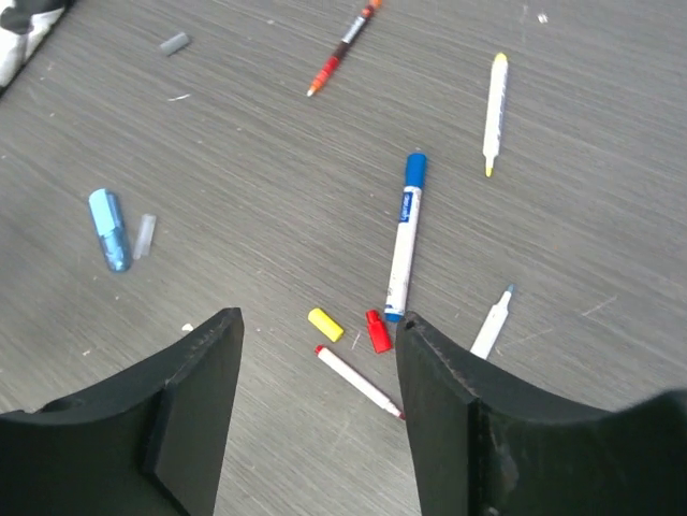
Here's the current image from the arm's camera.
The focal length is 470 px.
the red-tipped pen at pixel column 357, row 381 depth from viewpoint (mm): 364
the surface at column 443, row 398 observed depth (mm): 92
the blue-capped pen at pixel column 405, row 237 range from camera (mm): 379
